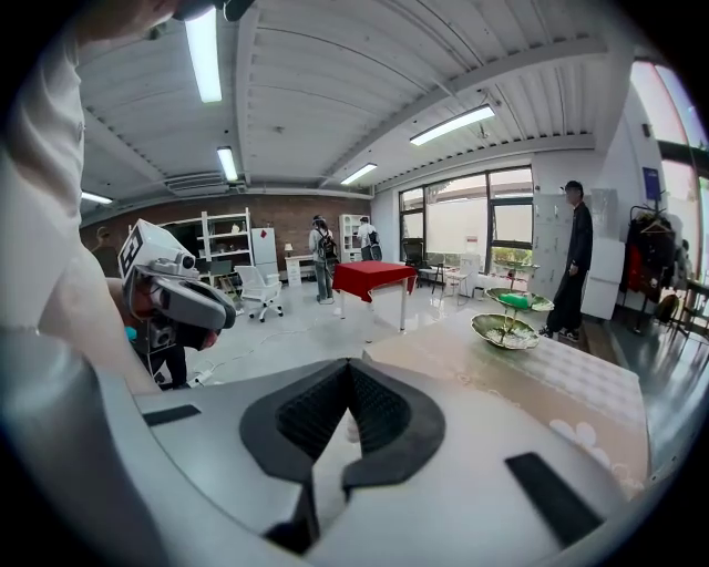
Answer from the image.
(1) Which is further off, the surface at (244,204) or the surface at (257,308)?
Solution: Of the pair the surface at (244,204) and the surface at (257,308), the one farther out is the surface at (244,204).
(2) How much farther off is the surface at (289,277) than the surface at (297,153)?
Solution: How much farther the surface at (289,277) is than the surface at (297,153) from the camera: 150 cm.
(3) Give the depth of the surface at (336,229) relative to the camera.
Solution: Seen from the camera, the surface at (336,229) lies at a depth of 511 cm.
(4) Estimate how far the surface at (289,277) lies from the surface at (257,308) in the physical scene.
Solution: The surface at (257,308) and the surface at (289,277) are 161 cm apart.
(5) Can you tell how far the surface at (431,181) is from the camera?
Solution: The estimated depth of the surface at (431,181) from the camera is 368 cm.
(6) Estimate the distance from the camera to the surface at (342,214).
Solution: Along the camera's viewing axis, the surface at (342,214) is 513 cm out.
